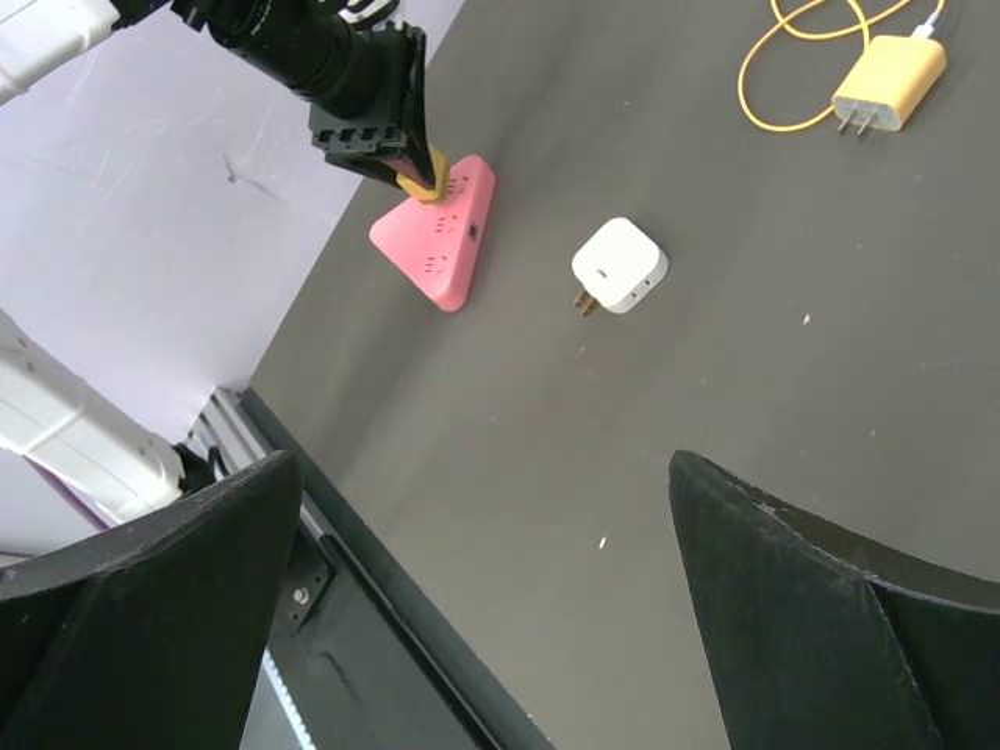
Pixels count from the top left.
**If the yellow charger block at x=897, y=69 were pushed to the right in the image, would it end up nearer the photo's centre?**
no

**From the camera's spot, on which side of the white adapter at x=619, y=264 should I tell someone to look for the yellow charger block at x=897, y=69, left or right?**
right

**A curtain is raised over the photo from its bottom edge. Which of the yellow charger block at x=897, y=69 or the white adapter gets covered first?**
the white adapter

